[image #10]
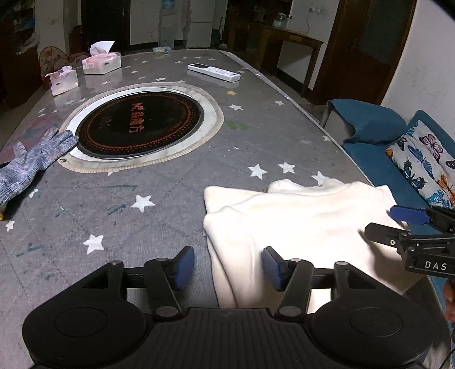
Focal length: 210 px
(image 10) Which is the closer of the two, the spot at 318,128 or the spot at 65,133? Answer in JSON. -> {"answer": "spot at 65,133"}
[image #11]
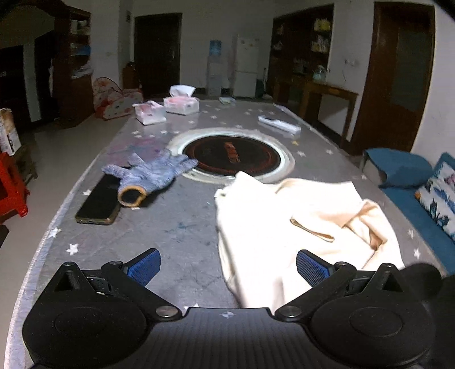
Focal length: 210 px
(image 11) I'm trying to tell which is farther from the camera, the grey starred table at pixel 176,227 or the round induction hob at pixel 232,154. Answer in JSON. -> {"answer": "round induction hob"}
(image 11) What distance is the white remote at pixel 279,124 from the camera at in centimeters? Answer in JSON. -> {"answer_cm": 67.2}
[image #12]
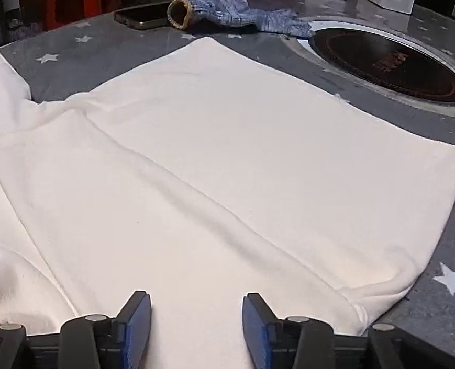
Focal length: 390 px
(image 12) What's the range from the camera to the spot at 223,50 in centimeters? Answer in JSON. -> {"answer_cm": 37.7}
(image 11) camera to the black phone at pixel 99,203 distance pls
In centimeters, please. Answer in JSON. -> {"answer_cm": 31.0}
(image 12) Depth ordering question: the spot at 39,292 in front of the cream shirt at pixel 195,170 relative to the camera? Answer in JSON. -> {"answer": true}
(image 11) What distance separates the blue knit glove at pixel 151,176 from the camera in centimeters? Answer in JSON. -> {"answer_cm": 36.5}
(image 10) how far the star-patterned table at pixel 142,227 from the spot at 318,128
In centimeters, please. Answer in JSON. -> {"answer_cm": 35.8}
